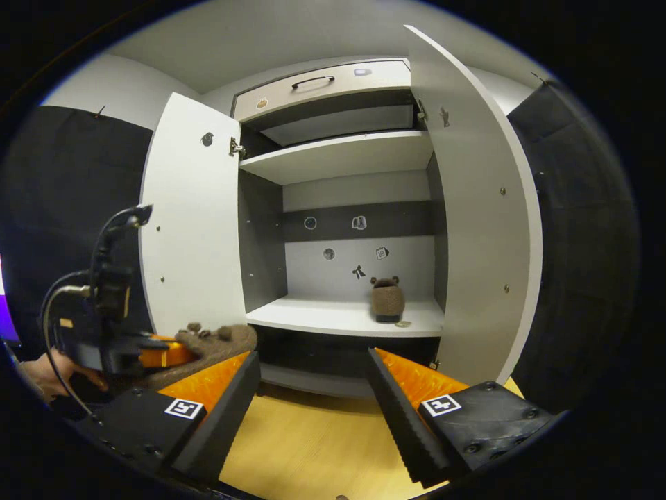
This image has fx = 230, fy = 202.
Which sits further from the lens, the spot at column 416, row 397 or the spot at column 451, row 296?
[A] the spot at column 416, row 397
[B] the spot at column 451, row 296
[B]

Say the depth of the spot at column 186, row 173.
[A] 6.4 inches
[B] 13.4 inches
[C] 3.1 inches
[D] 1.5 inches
[B]

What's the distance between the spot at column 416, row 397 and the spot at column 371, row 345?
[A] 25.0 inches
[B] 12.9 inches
[A]

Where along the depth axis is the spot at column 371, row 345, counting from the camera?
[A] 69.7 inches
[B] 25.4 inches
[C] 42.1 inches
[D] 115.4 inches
[B]

